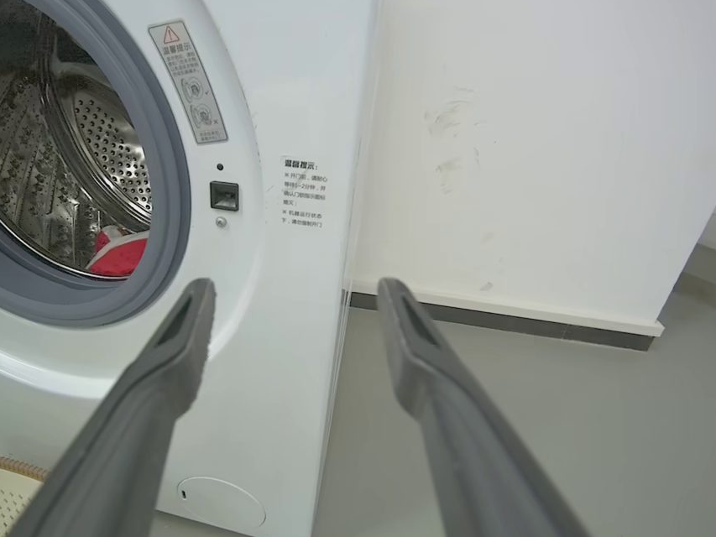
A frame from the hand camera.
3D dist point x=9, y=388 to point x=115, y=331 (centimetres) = 18
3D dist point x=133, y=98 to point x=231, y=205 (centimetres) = 10
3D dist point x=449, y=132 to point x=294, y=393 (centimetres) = 65
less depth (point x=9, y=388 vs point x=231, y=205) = point x=231, y=205
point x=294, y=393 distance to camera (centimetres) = 38
